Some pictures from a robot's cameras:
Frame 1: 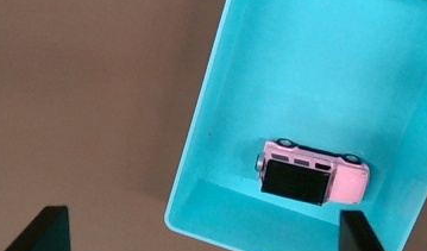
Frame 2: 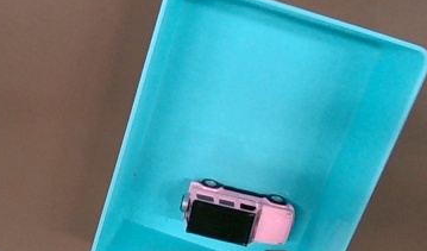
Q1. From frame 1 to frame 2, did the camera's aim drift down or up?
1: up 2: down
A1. 1

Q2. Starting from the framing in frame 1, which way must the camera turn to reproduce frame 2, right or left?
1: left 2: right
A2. 2

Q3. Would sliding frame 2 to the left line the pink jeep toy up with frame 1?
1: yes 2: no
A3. 2

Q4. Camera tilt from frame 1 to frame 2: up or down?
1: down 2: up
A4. 2

